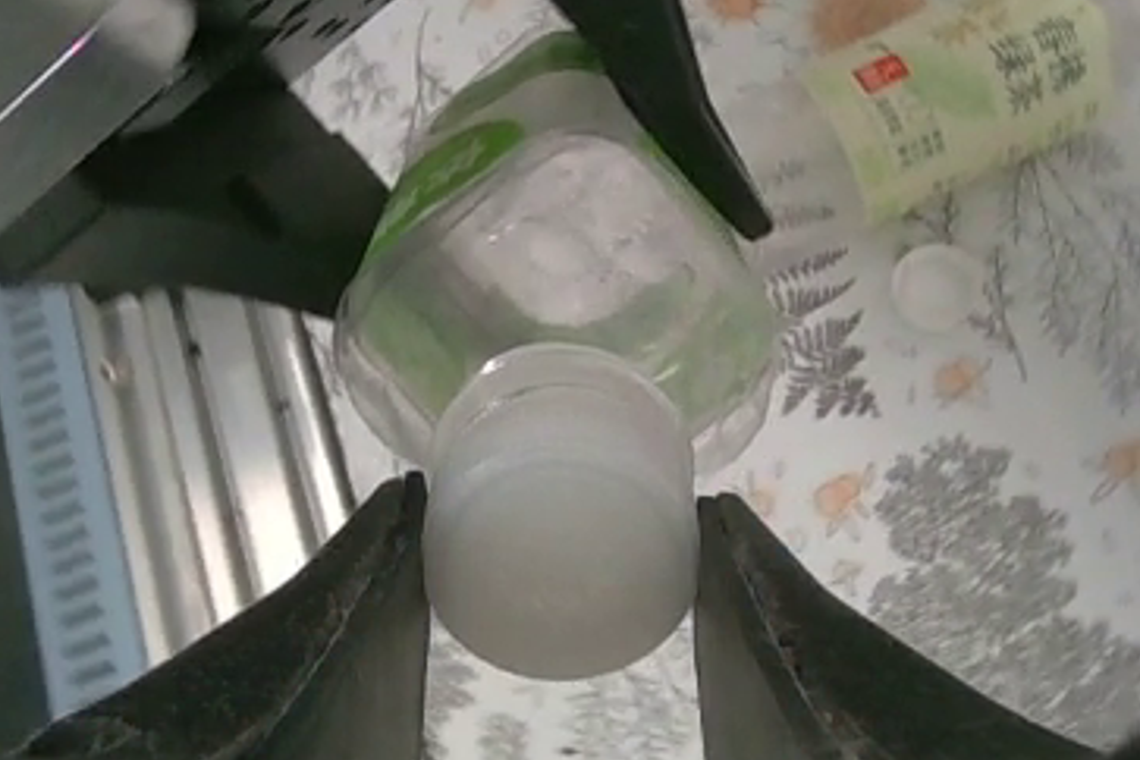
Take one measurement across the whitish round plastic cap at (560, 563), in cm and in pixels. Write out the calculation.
Real size: about 3.4 cm
Opposite edges: (560, 381), (560, 679)
Size in the image = 679 - 381 = 298 px
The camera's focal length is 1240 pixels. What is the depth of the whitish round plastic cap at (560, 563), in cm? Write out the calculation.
Depth = focal length * real size / size in the image = 1240 * 3.4 / 298 = 14.1 cm
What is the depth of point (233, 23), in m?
0.183
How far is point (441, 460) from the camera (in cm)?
14.3
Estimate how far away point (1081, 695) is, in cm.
39.0
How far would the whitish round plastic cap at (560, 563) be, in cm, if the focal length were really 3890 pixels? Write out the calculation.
Depth = focal length * real size / size in the image = 3890 * 3.4 / 298 = 44.4 cm
